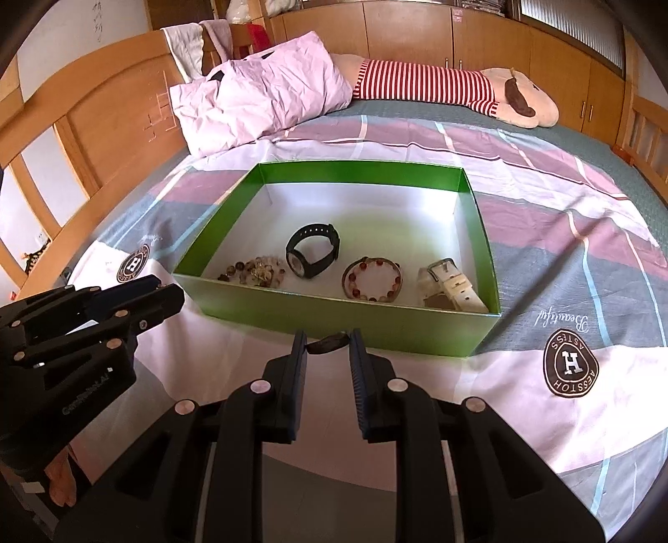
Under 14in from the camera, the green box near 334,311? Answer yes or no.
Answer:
Yes.
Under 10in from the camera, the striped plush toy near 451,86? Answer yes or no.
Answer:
No.
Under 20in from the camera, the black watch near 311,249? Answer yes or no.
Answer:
Yes.
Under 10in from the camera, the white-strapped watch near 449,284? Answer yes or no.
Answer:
Yes.
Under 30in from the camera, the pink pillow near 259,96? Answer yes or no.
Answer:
Yes.
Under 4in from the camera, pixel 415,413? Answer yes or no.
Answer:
Yes.
